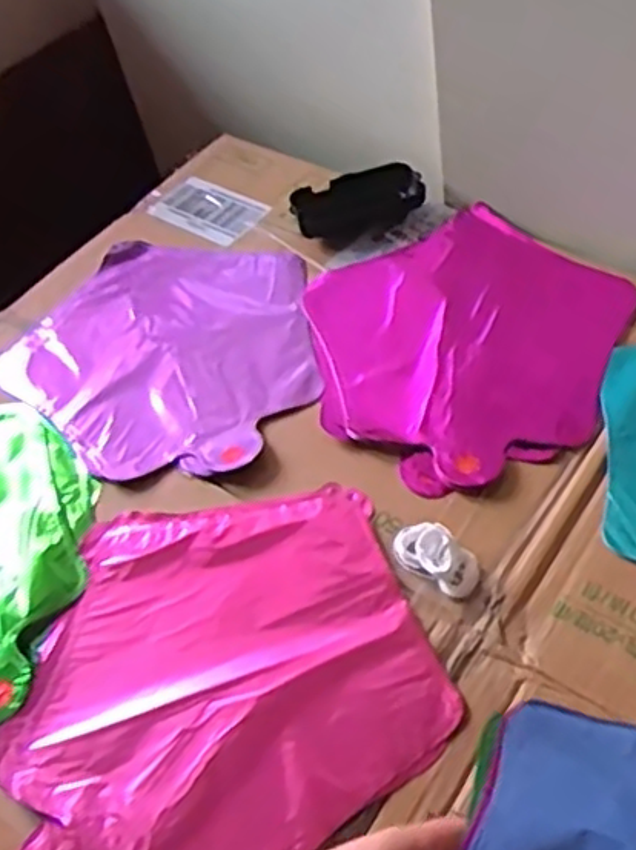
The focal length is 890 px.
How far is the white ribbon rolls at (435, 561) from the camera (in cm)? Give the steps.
Endpoints: (398, 531), (479, 583)
Real size: about 5.6 cm
Size in pixels = sqrt((479 - 398)^2 + (583 - 531)^2) = 96 px
Distance from the camera = focal length * real size / size in pixels = 890 * 5.6 / 96 = 51.9 cm
